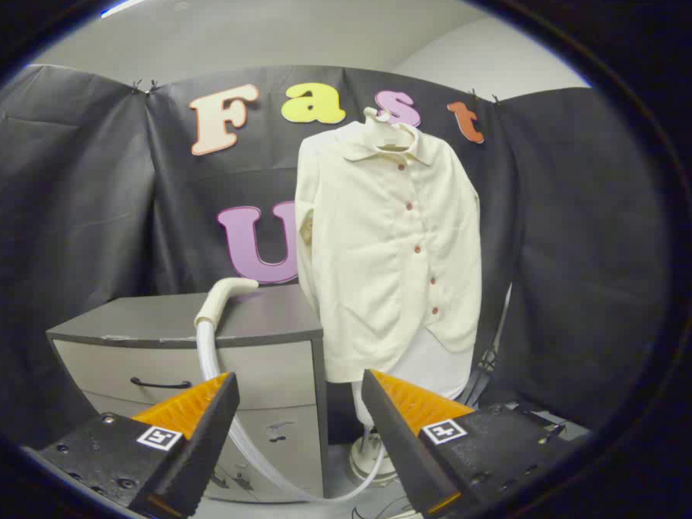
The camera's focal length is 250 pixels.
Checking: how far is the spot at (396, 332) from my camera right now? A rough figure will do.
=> 0.49 m
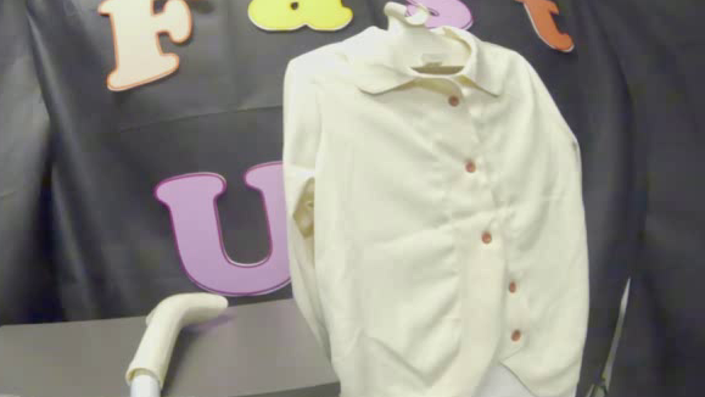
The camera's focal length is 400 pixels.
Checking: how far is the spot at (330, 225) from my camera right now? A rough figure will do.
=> 0.45 m
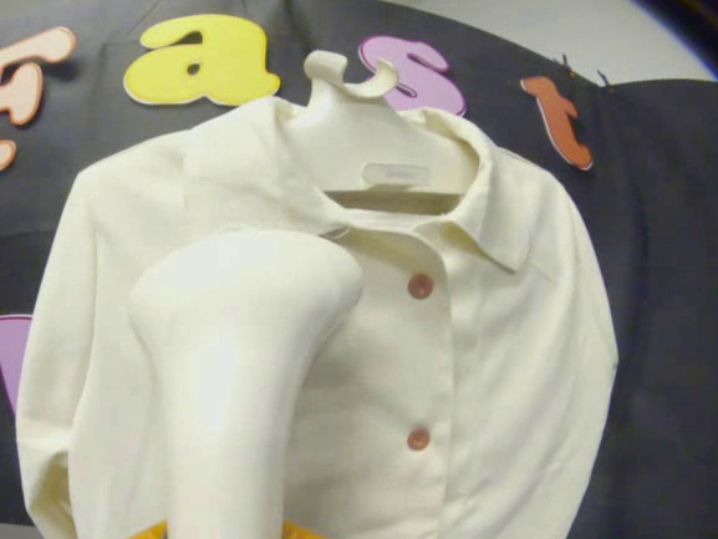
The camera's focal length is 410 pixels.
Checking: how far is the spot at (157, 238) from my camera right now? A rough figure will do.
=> 0.20 m
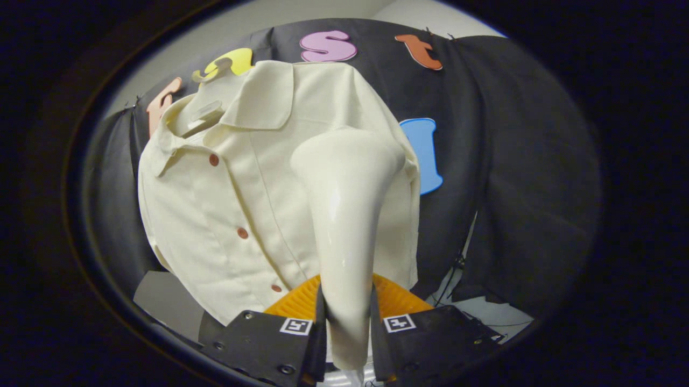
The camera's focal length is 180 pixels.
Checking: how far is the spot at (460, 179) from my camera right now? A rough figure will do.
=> 0.57 m
